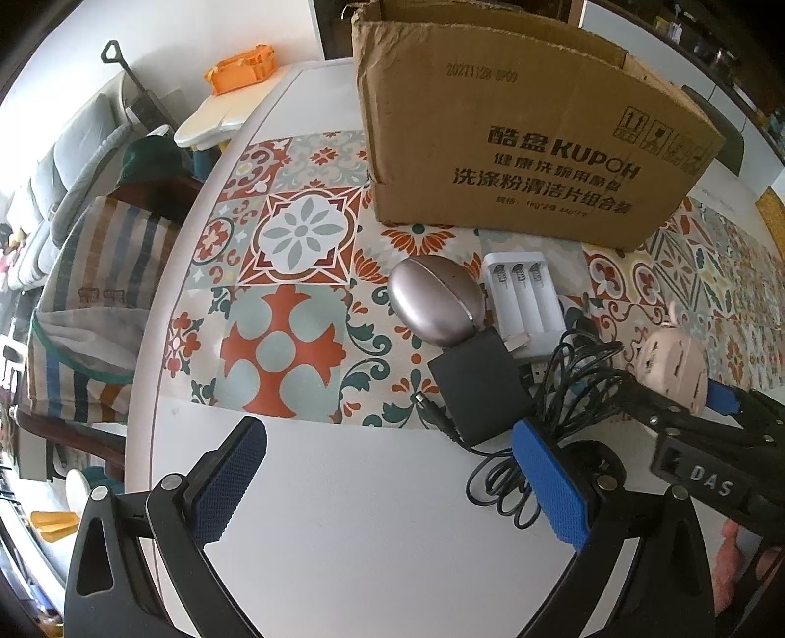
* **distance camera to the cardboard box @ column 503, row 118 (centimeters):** 12
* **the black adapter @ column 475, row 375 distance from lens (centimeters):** 15
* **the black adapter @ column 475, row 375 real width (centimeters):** 4
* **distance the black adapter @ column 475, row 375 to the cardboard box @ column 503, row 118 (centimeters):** 13
